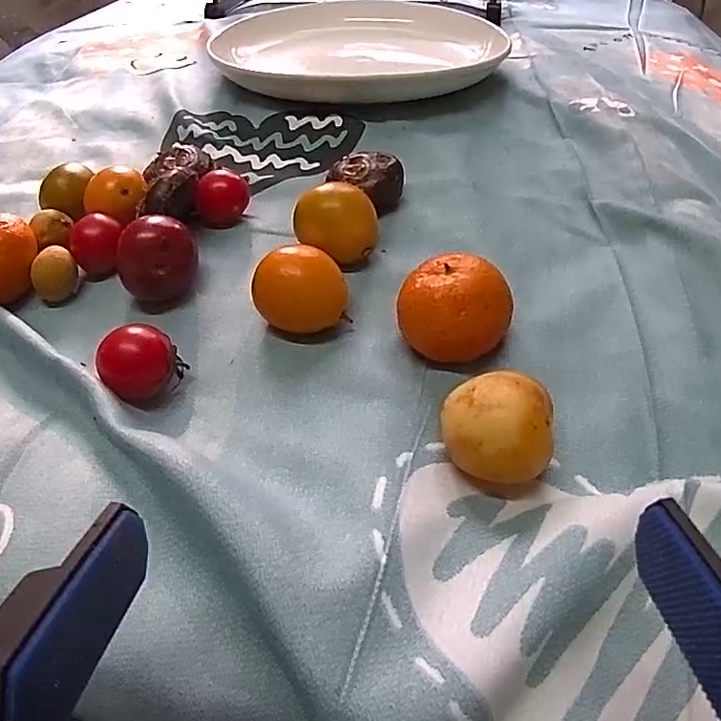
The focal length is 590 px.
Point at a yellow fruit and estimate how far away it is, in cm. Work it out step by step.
Location: (495, 426)
Endpoints: (440, 435), (553, 432)
Size in the image = sqrt((553 - 440)^2 + (435 - 432)^2) = 113 px
Actual size ≈ 3.5 cm
Distance from the camera = focal length * actual size / size in the image = 590 * 3.5 / 113 = 18.3 cm
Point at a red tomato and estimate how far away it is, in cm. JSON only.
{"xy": [136, 361], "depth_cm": 20.2}
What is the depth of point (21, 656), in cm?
6.0
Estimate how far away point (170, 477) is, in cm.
16.4
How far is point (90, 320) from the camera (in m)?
0.25
